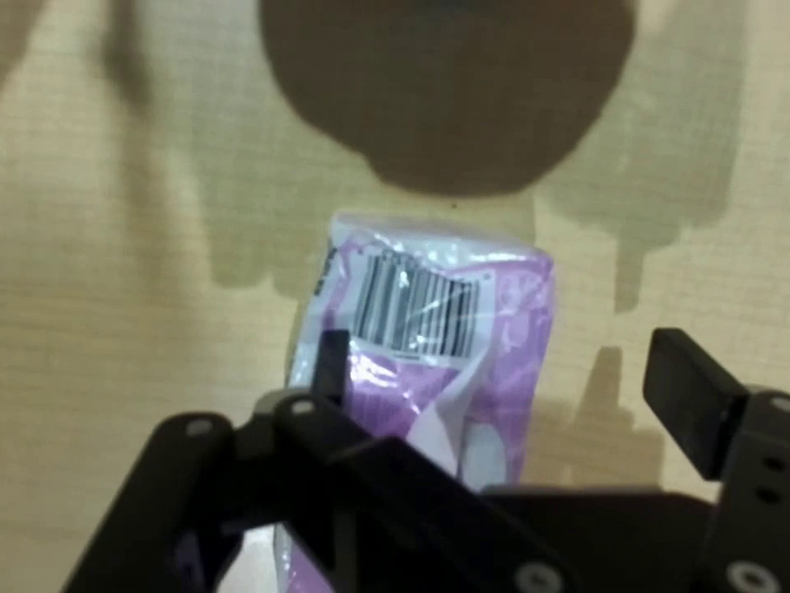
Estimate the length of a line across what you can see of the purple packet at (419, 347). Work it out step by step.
Physical size ~ 6.2 cm
Edge pixels: (303, 321), (537, 375)
Size in pixels = sqrt((537 - 303)**2 + (375 - 321)**2) = 240 px
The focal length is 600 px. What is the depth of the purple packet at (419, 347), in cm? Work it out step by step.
Distance = focal length * physical size / size in pixels = 600 * 6.2 / 240 = 15.5 cm
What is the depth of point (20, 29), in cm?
14.3
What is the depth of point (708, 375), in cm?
13.4
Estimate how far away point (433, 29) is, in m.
0.157
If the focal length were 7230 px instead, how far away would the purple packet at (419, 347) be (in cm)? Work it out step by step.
Distance = focal length * physical size / size in pixels = 7230 * 6.2 / 240 = 186.8 cm
